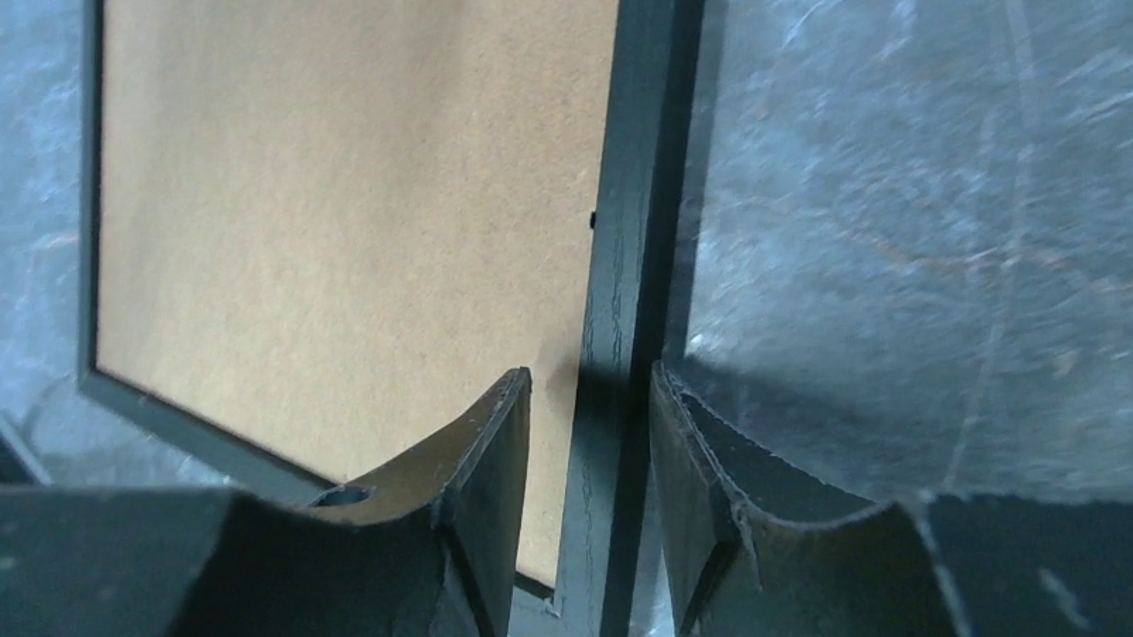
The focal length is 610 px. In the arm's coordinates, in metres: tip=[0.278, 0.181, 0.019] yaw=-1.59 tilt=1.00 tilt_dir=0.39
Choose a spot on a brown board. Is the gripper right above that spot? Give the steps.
Brown board: at (353, 182)
Going straight down, the gripper lands at: (597, 378)
Offset right in the image ≈ -0.095 m
Offset up in the image ≈ 0.059 m
Image right, in the arm's axes = (cos(yaw), sin(yaw)) = (cos(-1.59), sin(-1.59)) = (-0.019, -1.000)
Image up, in the arm's axes = (-sin(yaw), cos(yaw)) = (1.000, -0.019)
Move = offset right × image right + offset up × image up = -0.095 × (-0.019, -1.000) + 0.059 × (1.000, -0.019) = (0.061, 0.094) m
Goal = tip + move = (0.278, 0.181) + (0.061, 0.094) = (0.339, 0.275) m
Distance to move = √(0.061² + 0.094²) = 0.112 m
Lined up (within 0.02 m)? 0.112 ≥ 0.02, so no
